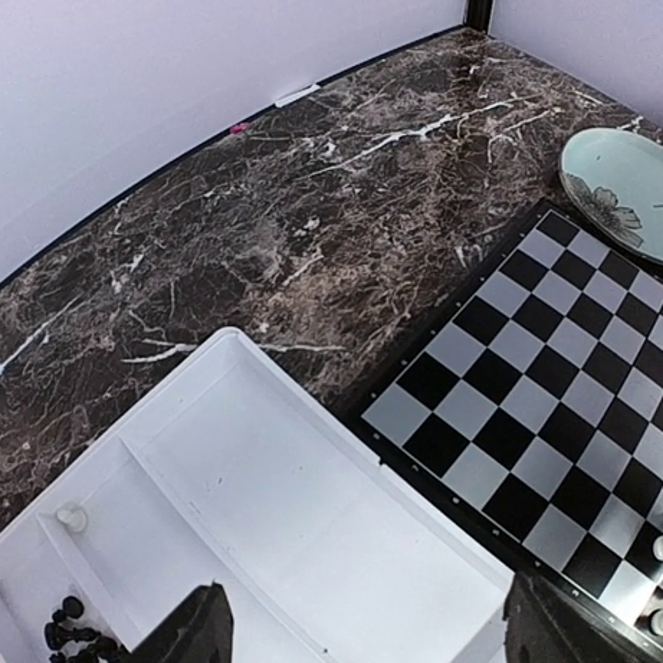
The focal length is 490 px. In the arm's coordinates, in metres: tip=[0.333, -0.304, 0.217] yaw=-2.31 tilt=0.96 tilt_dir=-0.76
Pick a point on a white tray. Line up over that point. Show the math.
White tray: at (230, 482)
Spot straight below the gripper: (359, 613)
Offset right in the image ≈ -0.081 m
Offset up in the image ≈ 0.082 m
Image right, in the arm's axes = (cos(yaw), sin(yaw)) = (cos(-2.31), sin(-2.31)) = (-0.674, -0.739)
Image up, in the arm's axes = (-sin(yaw), cos(yaw)) = (0.739, -0.674)
Move = offset right × image right + offset up × image up = -0.081 × (-0.674, -0.739) + 0.082 × (0.739, -0.674) = (0.115, 0.005) m
Goal = tip + move = (0.333, -0.304) + (0.115, 0.005) = (0.448, -0.299) m
Length of the move = √(0.115² + 0.005²) = 0.115 m
Lined up to begin with (within 0.02 m)? 0.115 ≥ 0.02, so no
